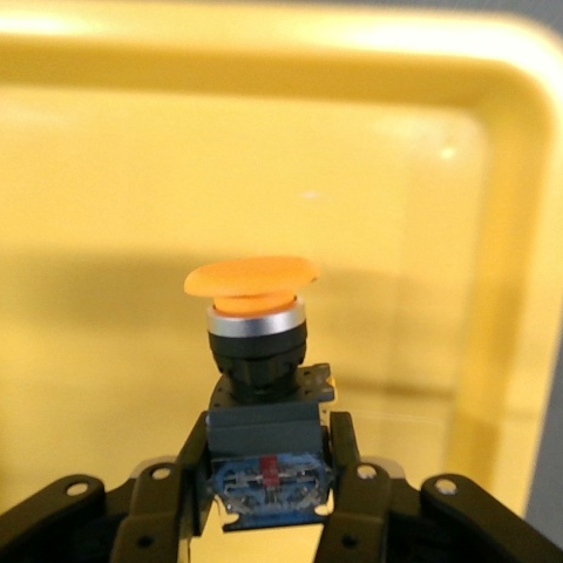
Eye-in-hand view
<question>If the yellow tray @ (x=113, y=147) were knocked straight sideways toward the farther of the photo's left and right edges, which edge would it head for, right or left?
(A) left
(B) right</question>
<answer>(B)</answer>
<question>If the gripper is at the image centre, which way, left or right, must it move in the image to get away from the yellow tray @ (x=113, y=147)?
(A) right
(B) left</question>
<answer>(A)</answer>
